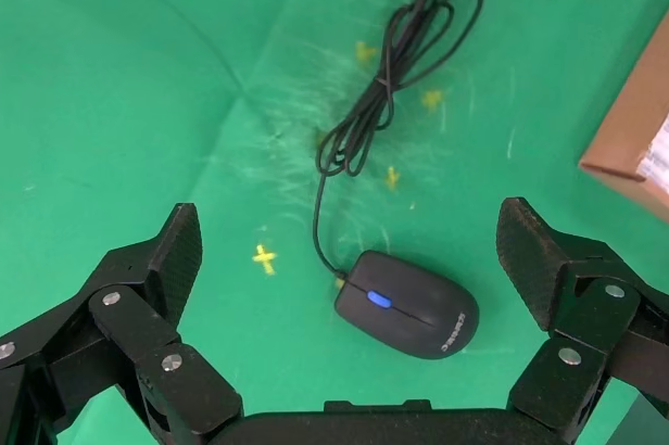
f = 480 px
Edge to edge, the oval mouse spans 5.7 cm.
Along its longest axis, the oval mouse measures 10.4 cm.
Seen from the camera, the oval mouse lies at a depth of 30.8 cm.
